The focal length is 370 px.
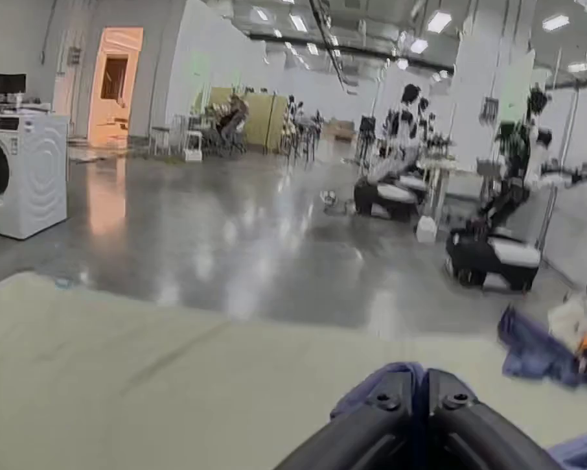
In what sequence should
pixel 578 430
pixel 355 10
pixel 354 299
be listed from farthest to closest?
pixel 355 10, pixel 354 299, pixel 578 430

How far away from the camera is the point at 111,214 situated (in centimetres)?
332.7

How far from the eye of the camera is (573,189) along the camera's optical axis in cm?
253.0

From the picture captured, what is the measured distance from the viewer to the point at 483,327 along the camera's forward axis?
192.2cm

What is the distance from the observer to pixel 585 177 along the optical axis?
76.50 inches

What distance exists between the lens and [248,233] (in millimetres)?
3259

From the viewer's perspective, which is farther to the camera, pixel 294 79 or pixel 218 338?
pixel 294 79

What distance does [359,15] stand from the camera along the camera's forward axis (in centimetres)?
751.4

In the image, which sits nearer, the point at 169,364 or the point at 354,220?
the point at 169,364

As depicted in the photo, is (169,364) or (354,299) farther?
(354,299)

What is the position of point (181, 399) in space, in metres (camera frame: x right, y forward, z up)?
(-0.235, 0.673, -0.311)

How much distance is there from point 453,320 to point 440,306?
0.17 metres

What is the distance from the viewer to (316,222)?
147.76 inches

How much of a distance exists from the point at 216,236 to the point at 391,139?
217.8 cm

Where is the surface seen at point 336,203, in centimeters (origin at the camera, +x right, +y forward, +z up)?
(50.7, 437.5, 37.8)

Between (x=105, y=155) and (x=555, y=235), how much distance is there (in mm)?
6738

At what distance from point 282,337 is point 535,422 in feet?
2.03

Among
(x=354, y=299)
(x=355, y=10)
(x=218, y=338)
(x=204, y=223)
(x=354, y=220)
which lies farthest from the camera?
(x=355, y=10)

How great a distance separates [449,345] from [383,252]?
221.8 centimetres

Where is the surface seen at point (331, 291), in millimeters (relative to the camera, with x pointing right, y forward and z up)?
(231, 2320, -356)

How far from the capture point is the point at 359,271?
103.93 inches

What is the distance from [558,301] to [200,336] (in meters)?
2.55

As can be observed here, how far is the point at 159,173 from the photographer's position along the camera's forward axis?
17.037 feet
